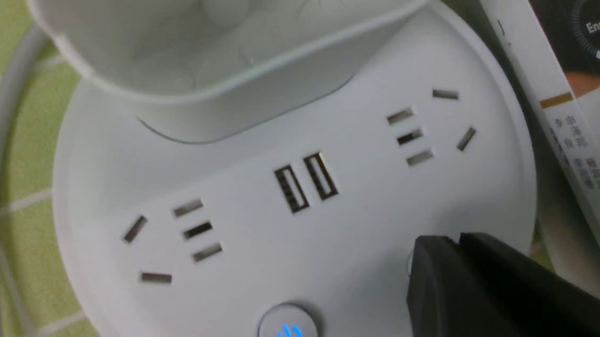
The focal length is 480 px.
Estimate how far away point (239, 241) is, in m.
0.12
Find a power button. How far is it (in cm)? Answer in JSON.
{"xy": [286, 321], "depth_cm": 12.1}
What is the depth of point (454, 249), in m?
0.11
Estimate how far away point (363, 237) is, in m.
0.12
